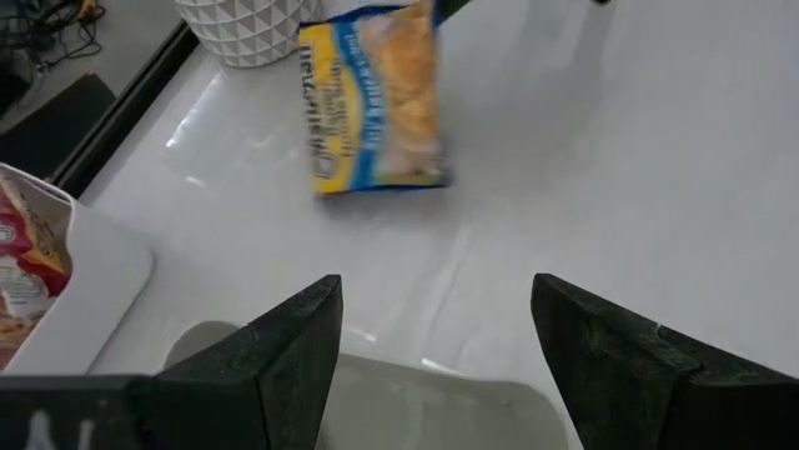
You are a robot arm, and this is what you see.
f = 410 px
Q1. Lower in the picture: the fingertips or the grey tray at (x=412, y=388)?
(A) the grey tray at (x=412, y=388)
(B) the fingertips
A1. A

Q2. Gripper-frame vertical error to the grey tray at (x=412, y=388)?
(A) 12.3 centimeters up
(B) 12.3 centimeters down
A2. B

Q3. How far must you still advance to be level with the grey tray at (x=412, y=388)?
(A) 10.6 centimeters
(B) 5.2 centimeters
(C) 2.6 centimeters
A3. A

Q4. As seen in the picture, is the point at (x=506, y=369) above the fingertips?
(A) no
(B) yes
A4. A

